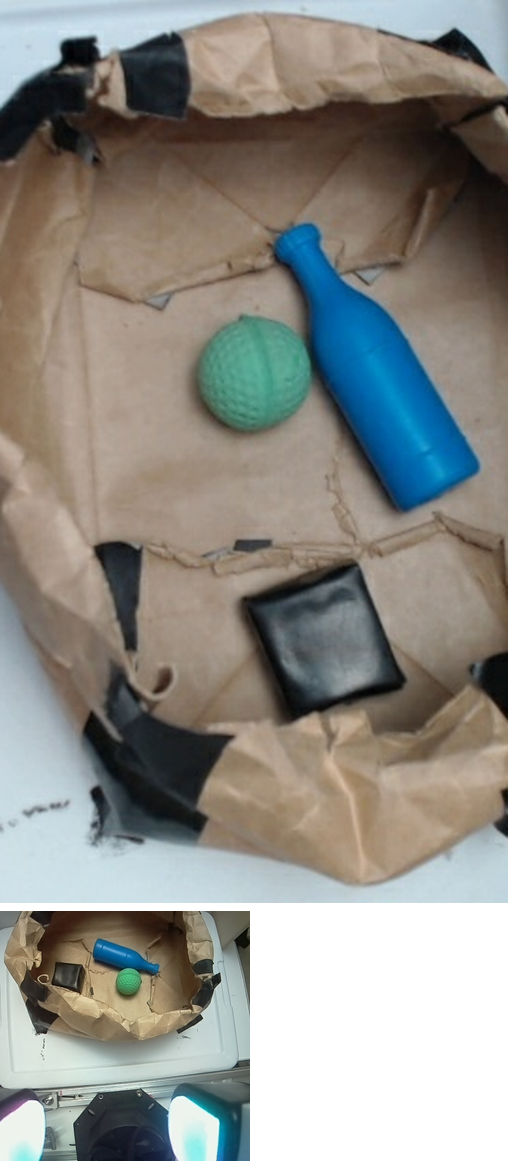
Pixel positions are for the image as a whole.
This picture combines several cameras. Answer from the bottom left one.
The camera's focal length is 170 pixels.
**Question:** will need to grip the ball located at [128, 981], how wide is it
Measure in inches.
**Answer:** roughly 1.6 in

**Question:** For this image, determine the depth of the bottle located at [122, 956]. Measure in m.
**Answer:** roughly 0.272 m

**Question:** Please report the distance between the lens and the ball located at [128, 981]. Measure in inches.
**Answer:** roughly 10.3 in

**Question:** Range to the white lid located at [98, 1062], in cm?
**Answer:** roughly 28.6 cm

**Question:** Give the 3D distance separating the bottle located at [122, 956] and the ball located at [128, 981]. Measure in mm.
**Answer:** roughly 47 mm

